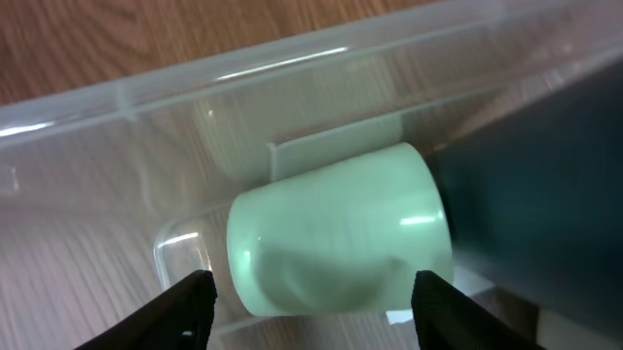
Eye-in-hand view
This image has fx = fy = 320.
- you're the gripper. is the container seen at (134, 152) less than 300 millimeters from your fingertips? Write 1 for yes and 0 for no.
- 1
